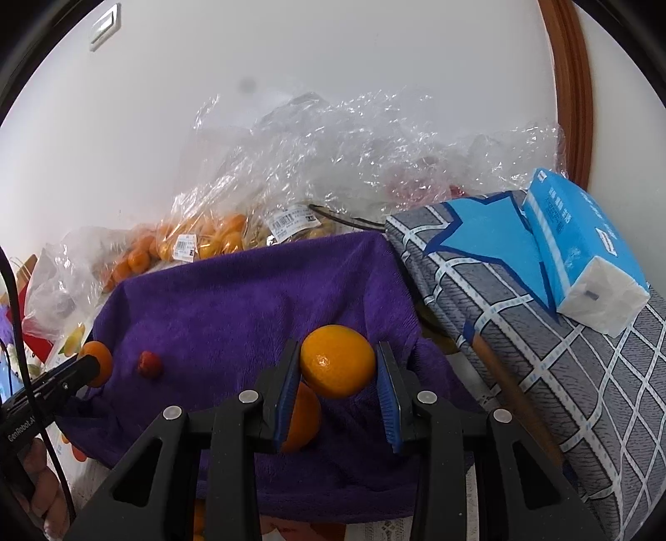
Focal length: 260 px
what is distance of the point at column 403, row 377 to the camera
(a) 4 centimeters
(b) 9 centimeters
(b)
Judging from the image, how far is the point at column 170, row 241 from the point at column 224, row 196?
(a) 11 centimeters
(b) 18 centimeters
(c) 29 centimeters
(a)
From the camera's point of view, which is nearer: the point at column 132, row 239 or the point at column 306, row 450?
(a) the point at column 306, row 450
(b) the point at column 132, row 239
(a)
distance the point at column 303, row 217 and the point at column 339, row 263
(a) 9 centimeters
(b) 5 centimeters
(a)
